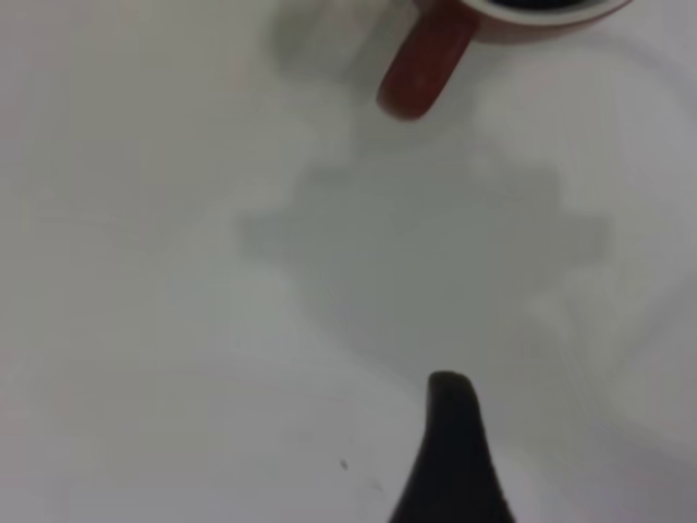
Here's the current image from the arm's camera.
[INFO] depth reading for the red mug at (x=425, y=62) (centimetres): 20.7
